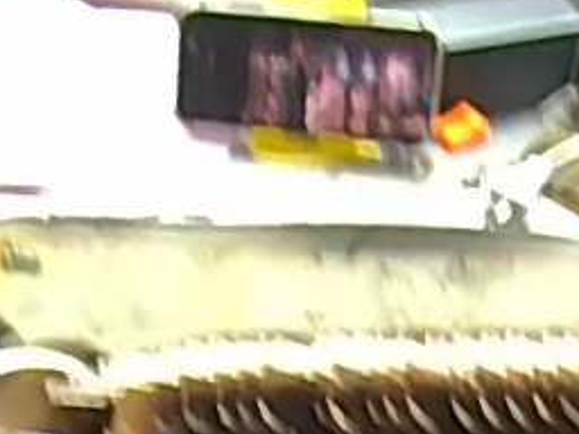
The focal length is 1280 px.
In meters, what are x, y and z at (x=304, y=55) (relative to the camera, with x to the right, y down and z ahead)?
(0.009, -0.093, 0.736)

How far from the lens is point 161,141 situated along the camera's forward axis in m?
0.750

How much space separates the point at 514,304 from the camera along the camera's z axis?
0.635m

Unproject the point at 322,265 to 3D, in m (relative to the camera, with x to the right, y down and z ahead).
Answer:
(0.017, 0.025, 0.661)

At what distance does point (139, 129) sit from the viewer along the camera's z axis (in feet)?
2.488

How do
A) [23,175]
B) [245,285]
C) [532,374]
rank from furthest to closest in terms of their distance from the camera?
[23,175], [245,285], [532,374]

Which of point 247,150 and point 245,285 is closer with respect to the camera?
point 245,285

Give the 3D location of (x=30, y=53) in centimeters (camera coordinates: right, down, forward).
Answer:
(-16.4, -10.4, 81.3)

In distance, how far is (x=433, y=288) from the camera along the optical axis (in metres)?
0.644

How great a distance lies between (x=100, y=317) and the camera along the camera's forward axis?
632 mm

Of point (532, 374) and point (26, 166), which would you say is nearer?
point (532, 374)

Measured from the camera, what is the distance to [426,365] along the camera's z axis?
0.564 meters

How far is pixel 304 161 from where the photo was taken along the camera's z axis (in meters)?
0.735

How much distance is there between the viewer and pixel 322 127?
2.433 ft

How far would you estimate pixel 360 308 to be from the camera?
2.078 ft

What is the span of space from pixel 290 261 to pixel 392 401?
130 mm

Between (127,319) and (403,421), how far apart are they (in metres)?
0.154

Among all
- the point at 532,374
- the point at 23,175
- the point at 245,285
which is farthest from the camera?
the point at 23,175

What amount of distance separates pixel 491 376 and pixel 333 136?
226 millimetres

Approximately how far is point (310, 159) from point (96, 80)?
15.1cm

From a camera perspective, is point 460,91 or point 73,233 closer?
point 73,233

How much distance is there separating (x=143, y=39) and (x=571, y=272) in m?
0.323

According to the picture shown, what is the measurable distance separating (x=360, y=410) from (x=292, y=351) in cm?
4.0
